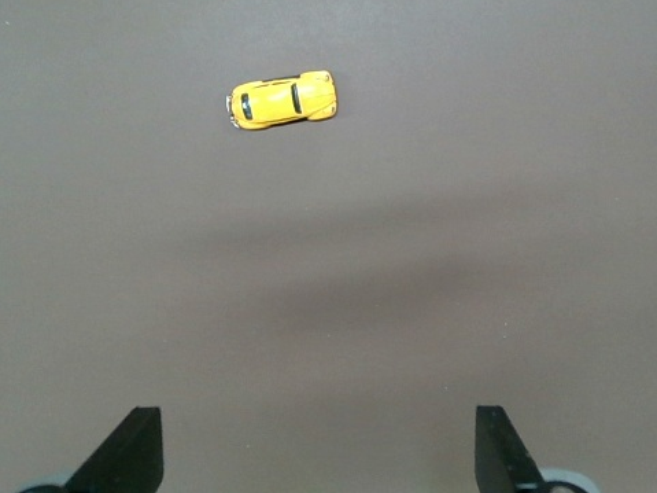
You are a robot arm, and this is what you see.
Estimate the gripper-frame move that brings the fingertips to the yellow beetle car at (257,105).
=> left by 85 millimeters; up by 136 millimeters; forward by 366 millimeters
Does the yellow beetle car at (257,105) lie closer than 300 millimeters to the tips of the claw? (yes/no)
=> no
